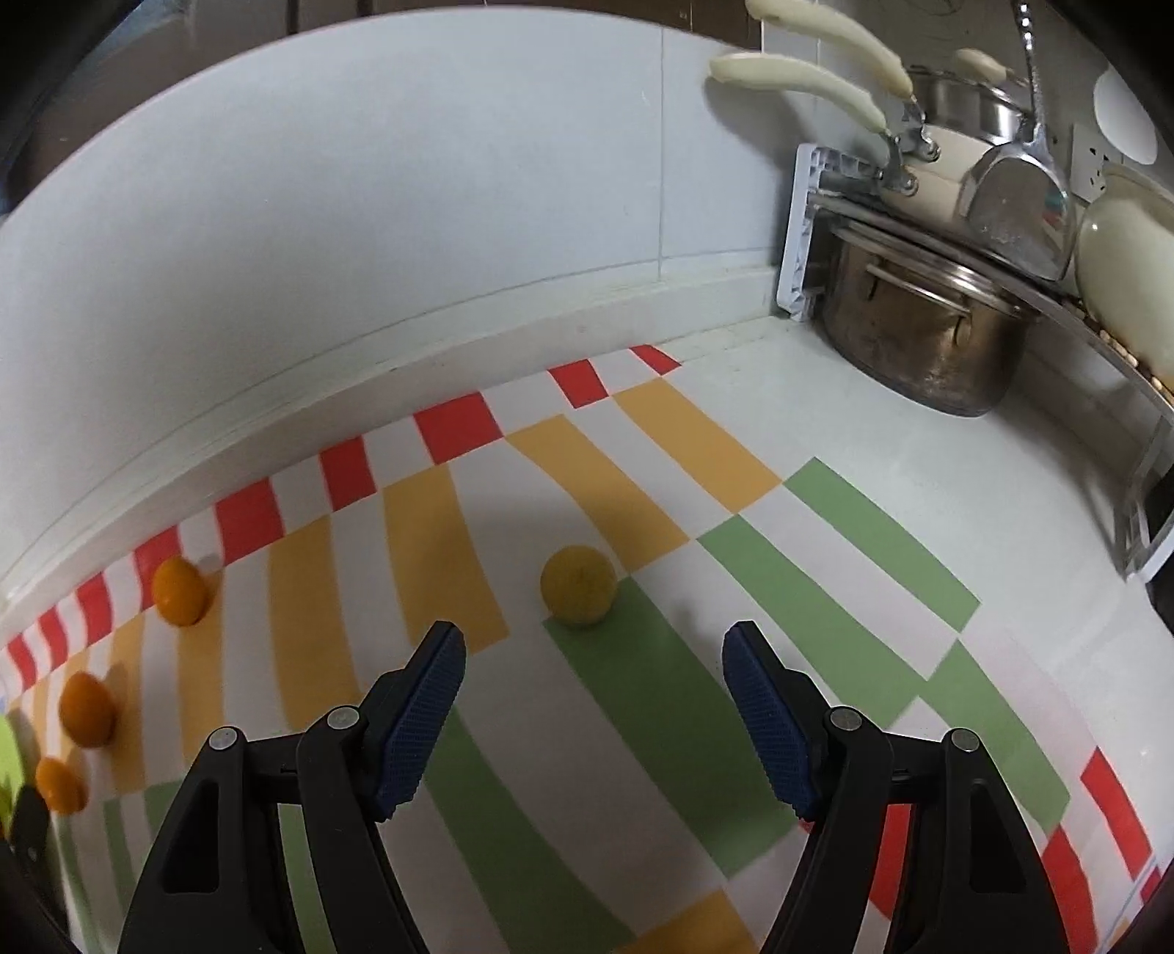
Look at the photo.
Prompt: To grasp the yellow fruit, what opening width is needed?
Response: ~28 mm.

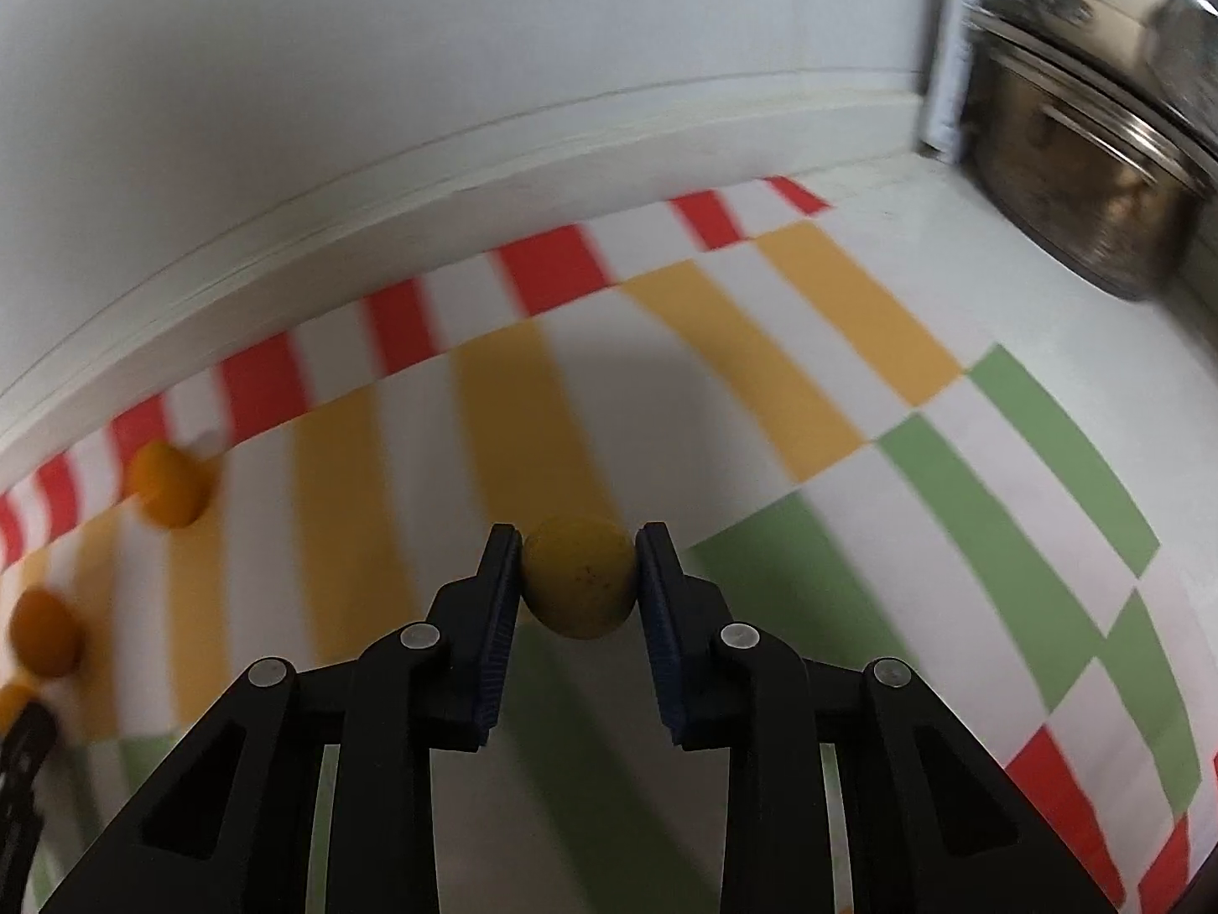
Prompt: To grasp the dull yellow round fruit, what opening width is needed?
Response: ~24 mm.

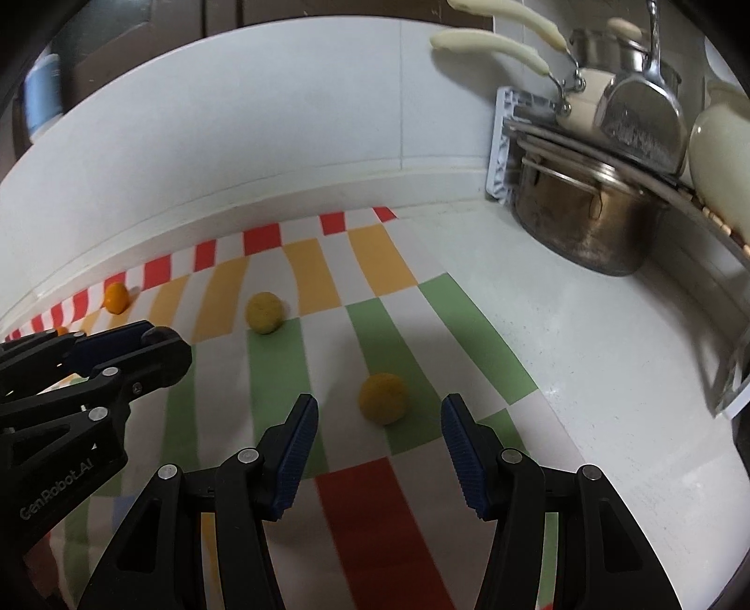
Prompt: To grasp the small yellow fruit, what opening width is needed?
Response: ~26 mm.

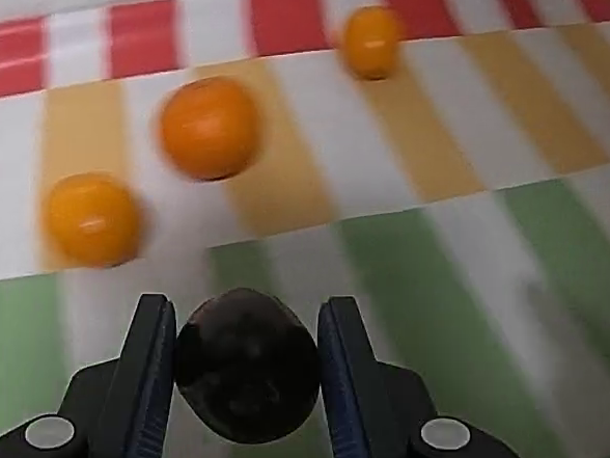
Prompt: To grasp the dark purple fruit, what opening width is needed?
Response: ~26 mm.

